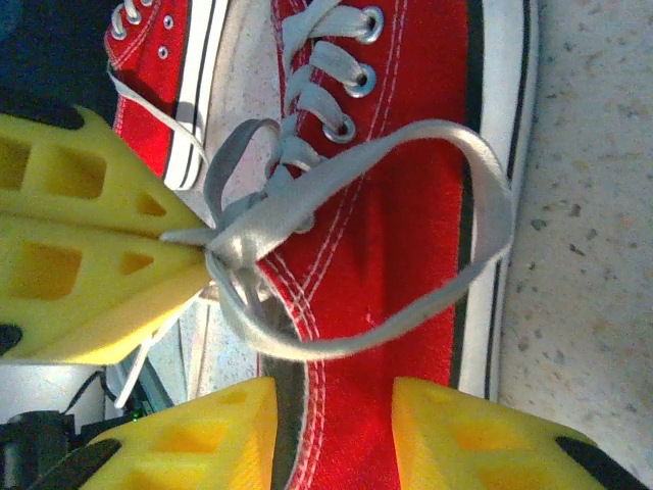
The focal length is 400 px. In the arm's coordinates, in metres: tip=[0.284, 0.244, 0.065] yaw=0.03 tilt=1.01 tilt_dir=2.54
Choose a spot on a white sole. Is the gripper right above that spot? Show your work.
White sole: at (205, 41)
Going straight down, the gripper lands at: (352, 392)
Error right in the image ~ -0.190 m
Error up in the image ~ 0.194 m
Image right, in the arm's axes = (cos(yaw), sin(yaw)) = (cos(0.03), sin(0.03)) = (1.000, 0.030)
Image up, in the arm's axes = (-sin(yaw), cos(yaw)) = (-0.030, 1.000)
Move = error right * image right + error up * image up = -0.190 * (1.000, 0.030) + 0.194 * (-0.030, 1.000) = (-0.196, 0.188) m
Goal = tip + move = (0.284, 0.244) + (-0.196, 0.188) = (0.088, 0.432) m
Distance to move = sqrt((-0.196)**2 + 0.188**2) = 0.272 m
Lined up (within 0.02 m)? 0.272 >= 0.02, so no
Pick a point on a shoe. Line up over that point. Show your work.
Shoe: at (161, 43)
Going straight down, the gripper lands at: (352, 392)
Error right in the image ~ -0.200 m
Error up in the image ~ 0.188 m
Image right, in the arm's axes = (cos(yaw), sin(yaw)) = (cos(0.03), sin(0.03)) = (1.000, 0.030)
Image up, in the arm's axes = (-sin(yaw), cos(yaw)) = (-0.030, 1.000)
Move = error right * image right + error up * image up = -0.200 * (1.000, 0.030) + 0.188 * (-0.030, 1.000) = (-0.206, 0.182) m
Goal = tip + move = (0.284, 0.244) + (-0.206, 0.182) = (0.078, 0.426) m
Distance to move = sqrt((-0.206)**2 + 0.182**2) = 0.275 m
Lined up to begin with (within 0.02 m)? 0.275 >= 0.02, so no
